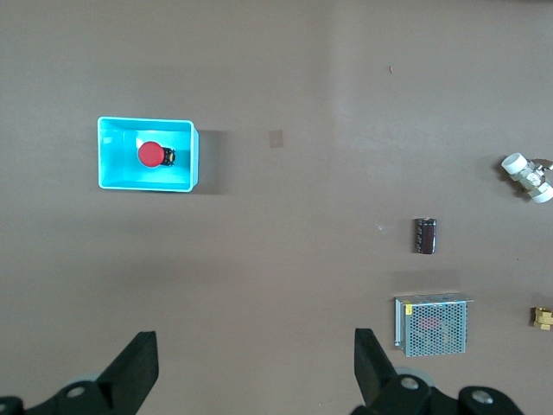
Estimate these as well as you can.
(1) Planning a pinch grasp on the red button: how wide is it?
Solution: 0.037 m
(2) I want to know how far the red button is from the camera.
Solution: 0.499 m
